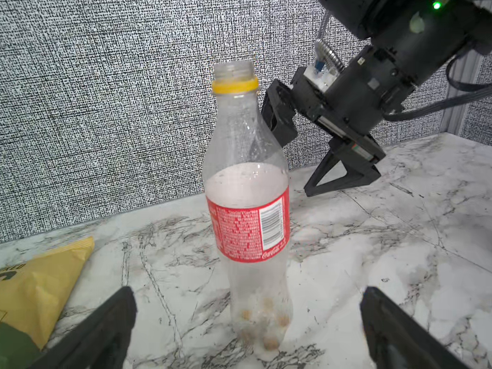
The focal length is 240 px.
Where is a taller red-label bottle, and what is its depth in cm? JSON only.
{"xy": [244, 162], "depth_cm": 14.3}
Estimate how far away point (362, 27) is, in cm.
20.3
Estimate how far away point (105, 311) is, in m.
0.076
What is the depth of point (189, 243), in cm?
35.2
